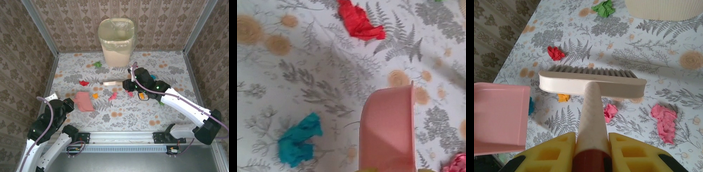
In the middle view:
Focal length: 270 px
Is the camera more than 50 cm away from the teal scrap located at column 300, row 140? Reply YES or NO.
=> NO.
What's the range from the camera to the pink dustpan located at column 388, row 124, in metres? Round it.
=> About 0.15 m.
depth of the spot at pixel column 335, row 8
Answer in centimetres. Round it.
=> About 41 cm.
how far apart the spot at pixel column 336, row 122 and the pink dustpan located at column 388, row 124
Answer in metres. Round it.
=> About 0.20 m.
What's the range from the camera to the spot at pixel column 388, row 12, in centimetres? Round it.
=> About 45 cm.
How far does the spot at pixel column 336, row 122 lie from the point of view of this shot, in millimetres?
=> About 347 mm.
